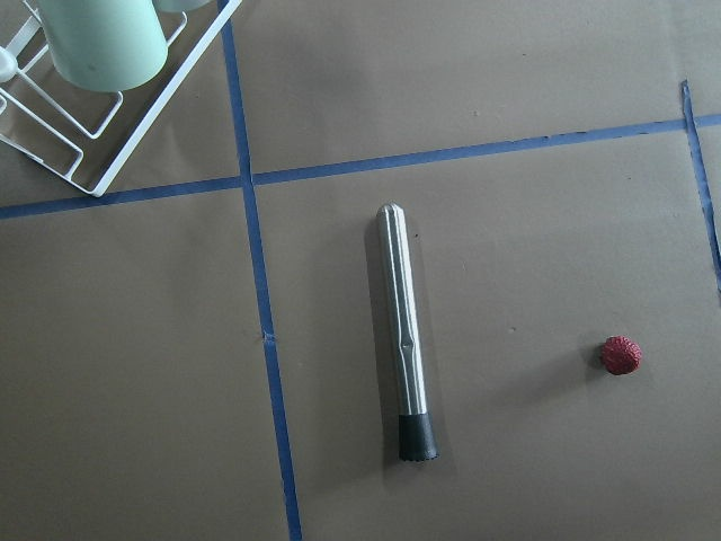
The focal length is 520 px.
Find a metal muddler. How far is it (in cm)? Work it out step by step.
Position in the image: (417, 438)
Opposite edges: (394, 202), (419, 460)
Span in pixels = sqrt((419 - 394)^2 + (460 - 202)^2) = 259 px
Actual span ≈ 20.8 cm
Depth = focal length * actual span / span in pixels = 520 * 20.8 / 259 = 41.8 cm
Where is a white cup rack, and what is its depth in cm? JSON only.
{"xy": [11, 70], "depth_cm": 28.2}
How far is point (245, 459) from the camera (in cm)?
42.5
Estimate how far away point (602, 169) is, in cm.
46.6
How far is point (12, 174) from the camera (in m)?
0.43
